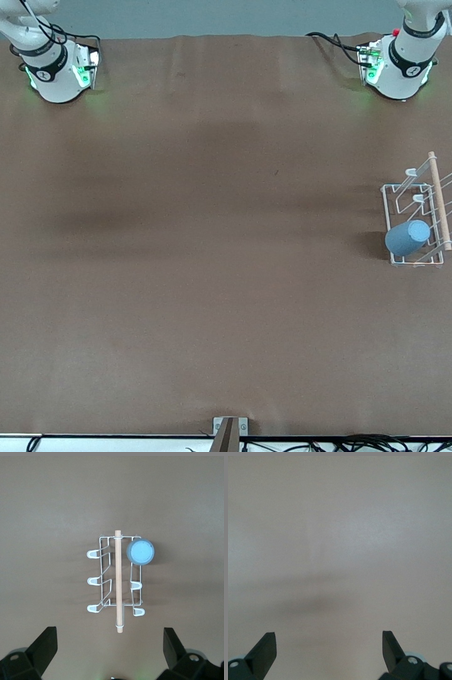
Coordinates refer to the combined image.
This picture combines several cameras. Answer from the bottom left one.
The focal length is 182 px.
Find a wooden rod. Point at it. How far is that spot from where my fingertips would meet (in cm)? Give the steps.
Where the fingertips would meet: pixel (110, 638), depth ~ 16.4 cm
Wooden rod: pixel (117, 580), depth ~ 42.7 cm
Ahead = object depth - fingertip depth = 42.7 - 16.4 = 26.3 cm
Right of the fingertips ~ 0.2 cm
Down from the fingertips ~ -3.7 cm
Total distance = sqrt(ahead**2 + right**2 + down**2) = sqrt(26.3**2 + 0.2**2 + (-3.7)**2) = 26.6 cm
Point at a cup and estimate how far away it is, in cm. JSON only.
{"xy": [139, 551], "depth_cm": 42.7}
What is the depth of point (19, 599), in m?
0.628
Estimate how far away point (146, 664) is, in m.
0.656
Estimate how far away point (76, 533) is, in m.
0.582
